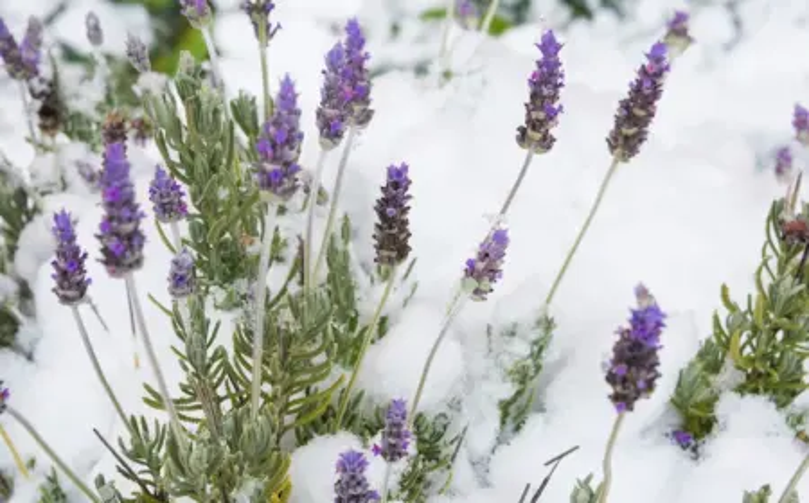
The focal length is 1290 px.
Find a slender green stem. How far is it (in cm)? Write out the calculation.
Position in the image: (261, 308)
Endpoints: (254, 419), (270, 203)
Size in pixels = sqrt((270 - 254)**2 + (419 - 203)**2) = 217 px
Actual size ~ 6.0 cm
Distance from the camera = focal length * actual size / size in pixels = 1290 * 6.0 / 217 = 35.7 cm
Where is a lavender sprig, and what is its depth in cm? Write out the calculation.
Position in the image: (119, 216)
Endpoints: (115, 142), (124, 275)
Size in pixels = sqrt((124 - 115)**2 + (275 - 142)**2) = 133 px
Actual size ~ 3.4 cm
Distance from the camera = focal length * actual size / size in pixels = 1290 * 3.4 / 133 = 33.0 cm
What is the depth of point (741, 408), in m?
0.456
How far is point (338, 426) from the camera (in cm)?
42.9
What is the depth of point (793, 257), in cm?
43.8
